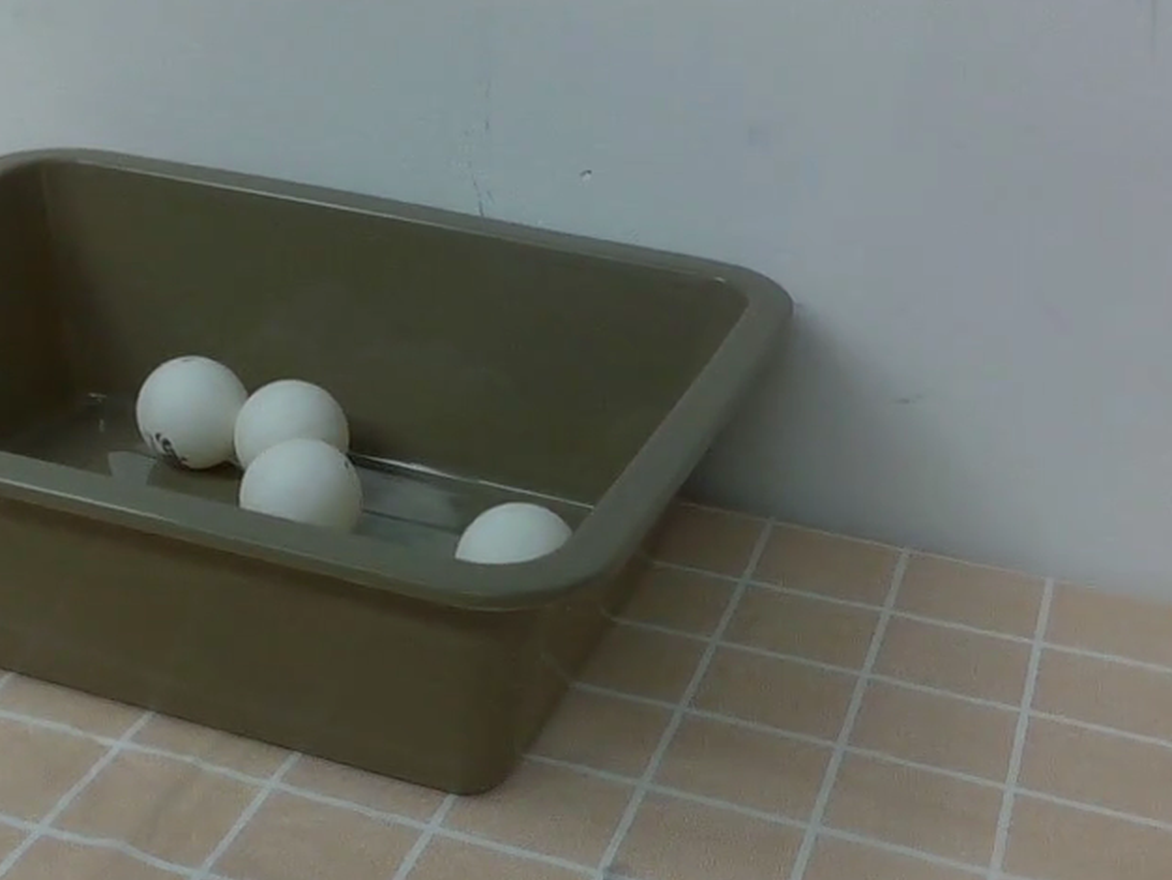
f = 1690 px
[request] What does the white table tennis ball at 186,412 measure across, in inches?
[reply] 1.4in
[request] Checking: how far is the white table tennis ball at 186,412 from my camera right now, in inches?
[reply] 23.6in
